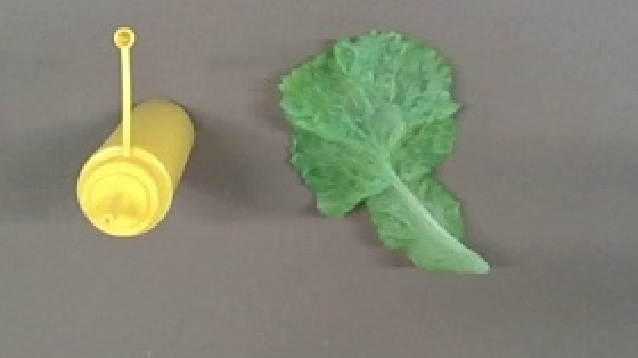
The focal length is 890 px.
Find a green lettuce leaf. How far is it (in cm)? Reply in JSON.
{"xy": [370, 106], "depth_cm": 55.8}
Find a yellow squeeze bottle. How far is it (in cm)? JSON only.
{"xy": [128, 183], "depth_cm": 42.8}
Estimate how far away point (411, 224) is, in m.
0.564
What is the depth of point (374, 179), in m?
0.563
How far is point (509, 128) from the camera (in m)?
0.577
